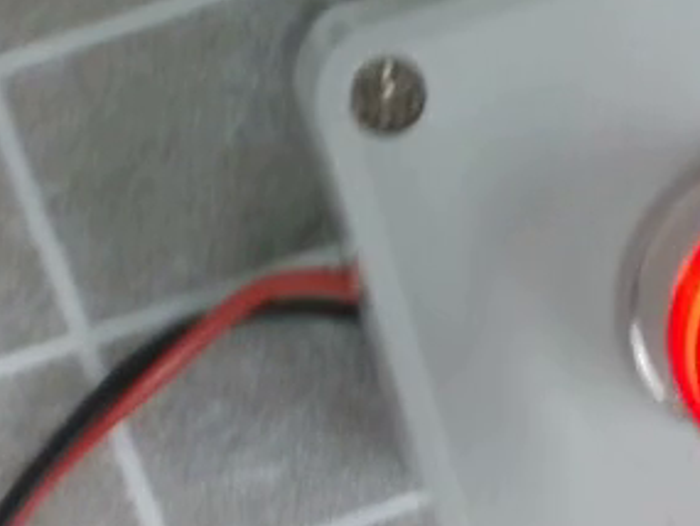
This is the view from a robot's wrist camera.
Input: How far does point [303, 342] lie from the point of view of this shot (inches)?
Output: 8.3 inches or so.
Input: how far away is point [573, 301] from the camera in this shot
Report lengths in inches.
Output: The camera is 5.8 inches from point [573, 301].
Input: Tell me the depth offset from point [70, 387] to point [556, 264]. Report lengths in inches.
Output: Depth difference is -2.4 inches.
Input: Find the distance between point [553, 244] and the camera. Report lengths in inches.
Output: Somewhere near 5.7 inches.
